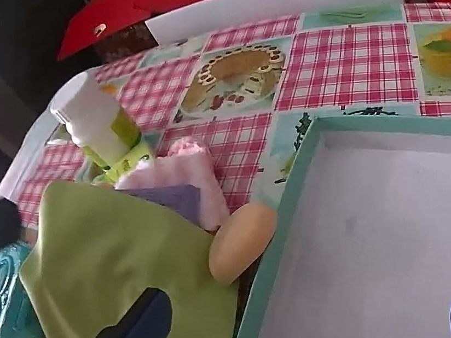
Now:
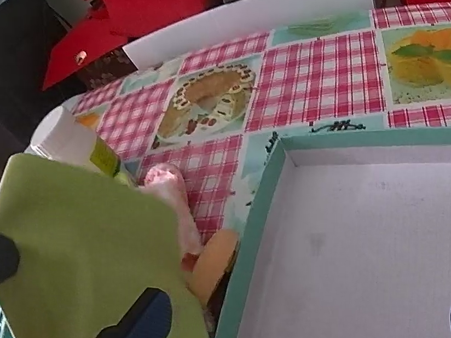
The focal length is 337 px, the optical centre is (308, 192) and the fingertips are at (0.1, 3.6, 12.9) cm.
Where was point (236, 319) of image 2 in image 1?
[264, 296]
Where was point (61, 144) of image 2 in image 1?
[81, 112]
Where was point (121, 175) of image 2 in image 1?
[141, 146]
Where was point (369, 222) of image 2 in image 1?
[401, 207]
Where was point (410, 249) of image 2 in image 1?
[441, 236]
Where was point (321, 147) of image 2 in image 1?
[354, 130]
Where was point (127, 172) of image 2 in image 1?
[147, 143]
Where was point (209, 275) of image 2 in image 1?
[238, 251]
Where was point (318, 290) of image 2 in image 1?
[348, 271]
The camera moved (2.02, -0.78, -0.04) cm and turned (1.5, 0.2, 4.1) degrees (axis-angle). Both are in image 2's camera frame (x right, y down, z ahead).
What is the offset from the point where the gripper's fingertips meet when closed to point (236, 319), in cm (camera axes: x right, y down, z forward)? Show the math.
In image 1: (264, 296)
Lens distortion: too large to triangulate
Depth ≈ 17.3 cm
Right of the camera ≈ -4.0 cm
Down from the camera ≈ 6.9 cm
Offset = (right, down, depth) - fingertips = (-4.0, 6.9, 17.3) - (0.1, 3.6, 12.9) = (-4.1, 3.3, 4.4) cm
Between the fingers? no
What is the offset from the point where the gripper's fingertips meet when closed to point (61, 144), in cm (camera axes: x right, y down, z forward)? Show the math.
In image 1: (81, 112)
Lens distortion: too large to triangulate
Depth ≈ 23.7 cm
Right of the camera ≈ -21.8 cm
Down from the camera ≈ -4.3 cm
Offset = (right, down, depth) - fingertips = (-21.8, -4.3, 23.7) - (0.1, 3.6, 12.9) = (-21.9, -7.9, 10.8) cm
Between the fingers? no
